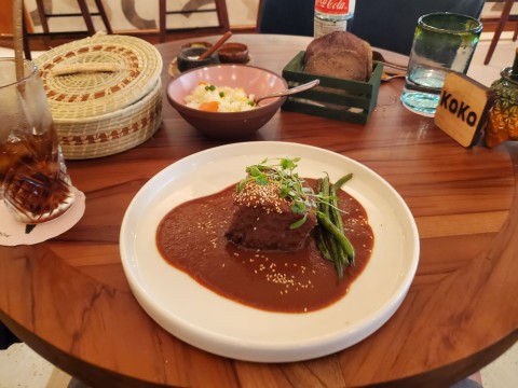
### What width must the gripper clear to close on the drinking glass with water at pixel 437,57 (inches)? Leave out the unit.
3.1

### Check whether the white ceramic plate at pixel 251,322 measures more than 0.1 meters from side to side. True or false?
true

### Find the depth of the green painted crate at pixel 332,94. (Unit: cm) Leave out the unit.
84.8

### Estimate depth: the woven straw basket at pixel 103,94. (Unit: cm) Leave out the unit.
77.4

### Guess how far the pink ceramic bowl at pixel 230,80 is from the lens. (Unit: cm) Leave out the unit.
87.1

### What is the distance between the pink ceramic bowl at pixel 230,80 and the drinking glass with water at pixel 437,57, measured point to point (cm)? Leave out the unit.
27.1

